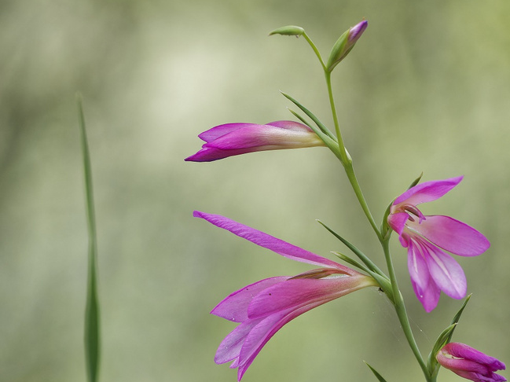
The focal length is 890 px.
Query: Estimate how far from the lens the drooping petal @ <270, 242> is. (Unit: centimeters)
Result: about 21.0 cm
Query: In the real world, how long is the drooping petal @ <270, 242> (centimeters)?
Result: about 4.0 cm
